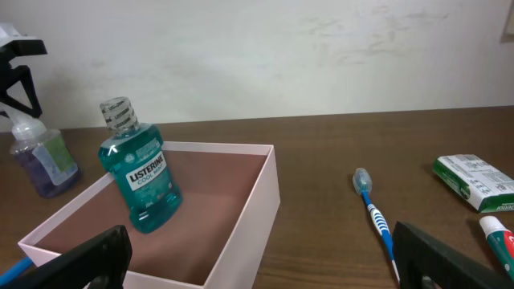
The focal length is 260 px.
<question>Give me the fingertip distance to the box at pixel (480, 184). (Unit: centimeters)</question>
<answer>Approximately 34.0 cm.</answer>
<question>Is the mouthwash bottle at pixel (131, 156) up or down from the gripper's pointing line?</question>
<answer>Down.</answer>
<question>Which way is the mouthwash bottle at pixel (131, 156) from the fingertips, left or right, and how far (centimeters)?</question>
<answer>14.3 cm to the left.</answer>
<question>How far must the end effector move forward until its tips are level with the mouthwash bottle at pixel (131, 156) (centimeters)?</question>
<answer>Approximately 19.2 cm.</answer>
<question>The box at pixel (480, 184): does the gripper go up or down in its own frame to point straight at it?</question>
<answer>Down.</answer>
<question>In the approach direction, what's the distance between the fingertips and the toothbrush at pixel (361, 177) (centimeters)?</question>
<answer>Approximately 23.6 cm.</answer>
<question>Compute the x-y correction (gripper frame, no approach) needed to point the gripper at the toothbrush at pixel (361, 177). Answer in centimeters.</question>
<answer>14.6 cm to the right; 11.9 cm down.</answer>
